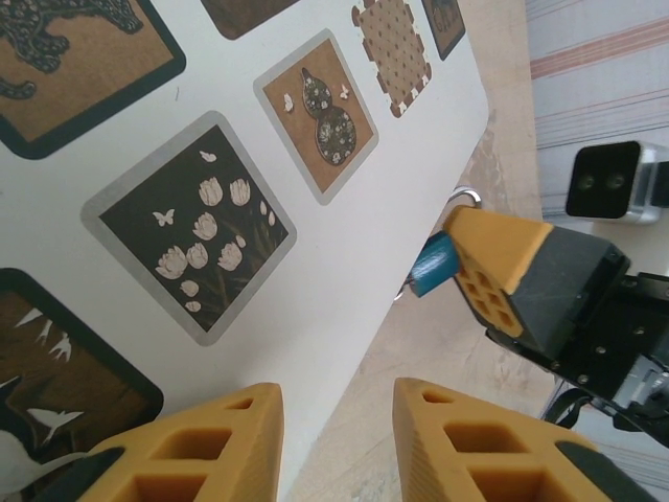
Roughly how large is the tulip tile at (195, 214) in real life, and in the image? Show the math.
Real size ≈ 3.8 cm
Edge pixels: (143, 160), (260, 283)
Size in the image = √((260 - 143)² + (283 - 160)²) = 170 px
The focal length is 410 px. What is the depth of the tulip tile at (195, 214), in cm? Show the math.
Distance = focal length × real size / size in the image = 410 × 3.8 / 170 = 9.2 cm
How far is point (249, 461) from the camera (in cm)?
6.3
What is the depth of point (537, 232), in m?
0.173
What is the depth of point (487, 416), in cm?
7.1
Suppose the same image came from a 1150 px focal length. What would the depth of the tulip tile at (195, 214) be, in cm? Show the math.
Distance = focal length × real size / size in the image = 1150 × 3.8 / 170 = 25.7 cm
